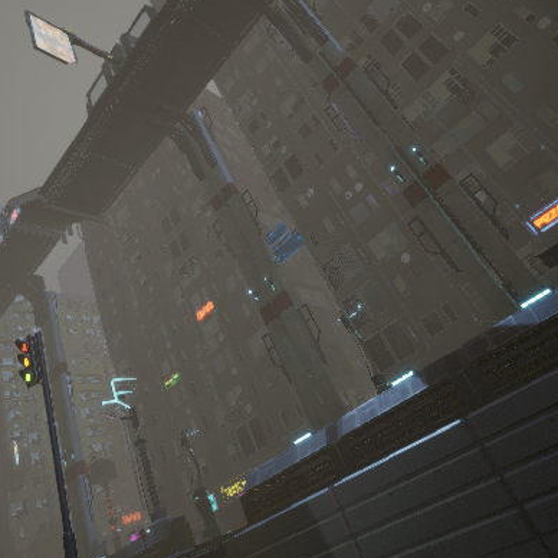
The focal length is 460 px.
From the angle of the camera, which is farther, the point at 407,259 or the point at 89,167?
the point at 89,167

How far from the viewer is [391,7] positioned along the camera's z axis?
32.8 meters

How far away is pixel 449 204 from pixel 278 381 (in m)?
19.2

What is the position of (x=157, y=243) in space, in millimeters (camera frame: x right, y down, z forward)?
(-12609, -3703, 46451)

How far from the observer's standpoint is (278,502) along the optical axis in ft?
67.8

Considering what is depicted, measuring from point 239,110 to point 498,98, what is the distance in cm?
2054

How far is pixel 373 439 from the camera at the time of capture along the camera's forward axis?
60.1ft

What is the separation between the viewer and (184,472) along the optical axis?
39.8m

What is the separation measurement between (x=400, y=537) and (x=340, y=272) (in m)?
17.1

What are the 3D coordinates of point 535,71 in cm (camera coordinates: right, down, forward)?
(1444, -1183, 2639)

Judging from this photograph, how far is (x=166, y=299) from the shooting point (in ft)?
141

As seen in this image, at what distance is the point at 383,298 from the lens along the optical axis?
94.8 ft

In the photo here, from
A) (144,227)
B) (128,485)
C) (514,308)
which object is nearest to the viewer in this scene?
(514,308)

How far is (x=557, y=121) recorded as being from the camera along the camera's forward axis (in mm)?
25582

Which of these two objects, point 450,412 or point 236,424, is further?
point 236,424

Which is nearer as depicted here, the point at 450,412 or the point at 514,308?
the point at 450,412

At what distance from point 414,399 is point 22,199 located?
35.2 metres

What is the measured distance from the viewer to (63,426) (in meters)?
39.8

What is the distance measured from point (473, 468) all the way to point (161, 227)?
35202 mm

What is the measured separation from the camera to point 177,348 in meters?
40.4

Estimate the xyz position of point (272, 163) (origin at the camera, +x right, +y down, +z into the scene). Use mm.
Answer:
(-606, -9102, 35489)

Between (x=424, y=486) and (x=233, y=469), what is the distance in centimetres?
2304

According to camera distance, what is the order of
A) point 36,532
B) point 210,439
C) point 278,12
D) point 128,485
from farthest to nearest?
1. point 128,485
2. point 36,532
3. point 210,439
4. point 278,12
